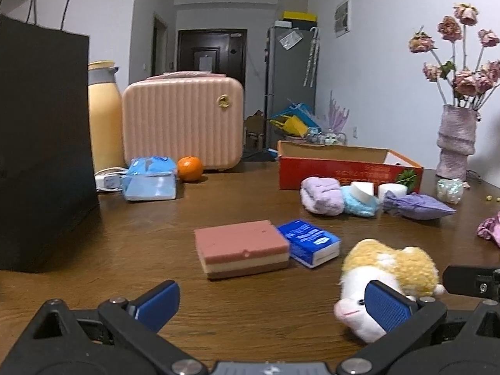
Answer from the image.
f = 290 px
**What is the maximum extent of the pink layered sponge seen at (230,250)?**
10.1 centimetres

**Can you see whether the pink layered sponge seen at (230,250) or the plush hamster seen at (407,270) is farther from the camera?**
the pink layered sponge

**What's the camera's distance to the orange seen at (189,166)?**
61.9 centimetres

